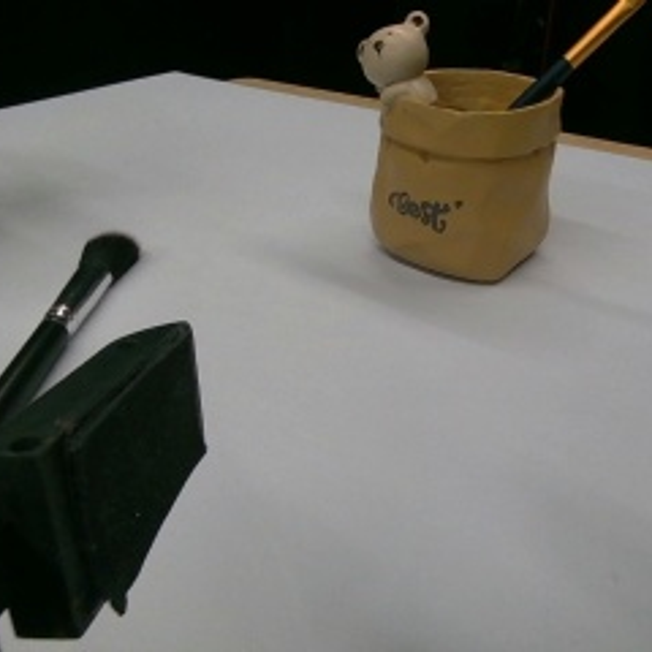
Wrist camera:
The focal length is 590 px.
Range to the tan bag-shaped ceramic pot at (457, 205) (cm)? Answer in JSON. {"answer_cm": 24.9}
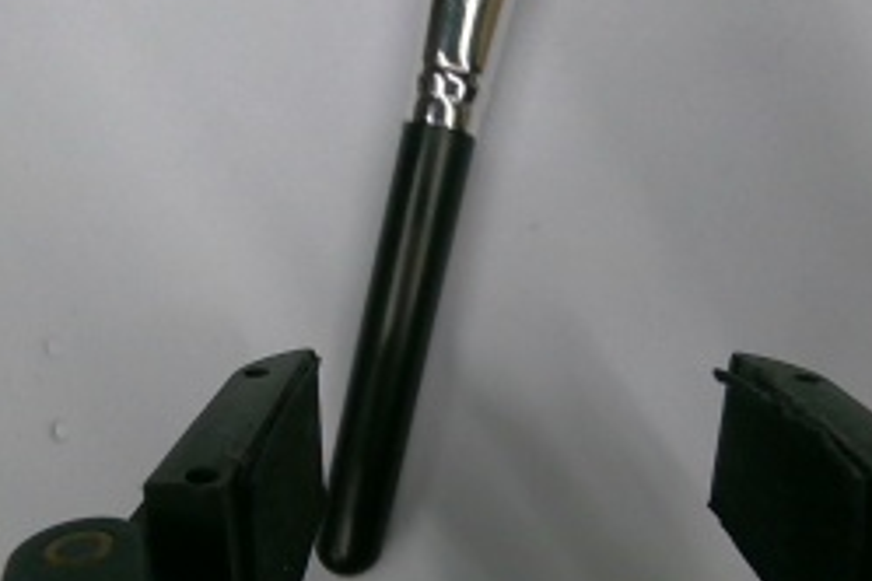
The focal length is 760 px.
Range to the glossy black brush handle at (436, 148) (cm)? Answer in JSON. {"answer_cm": 11.9}
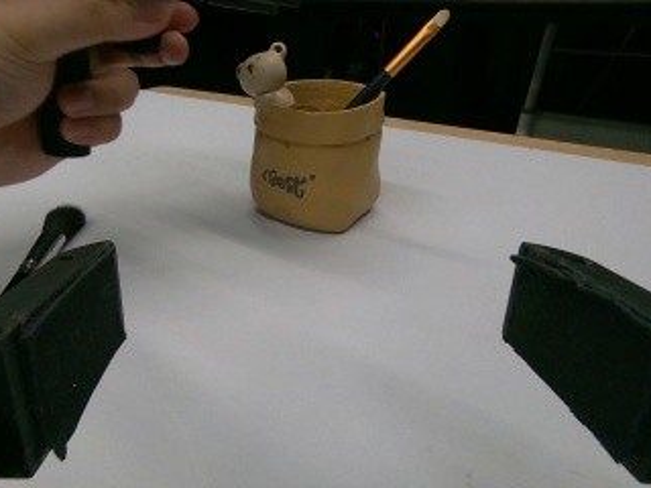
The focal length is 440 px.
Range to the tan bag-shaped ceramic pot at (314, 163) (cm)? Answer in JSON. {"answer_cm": 25.4}
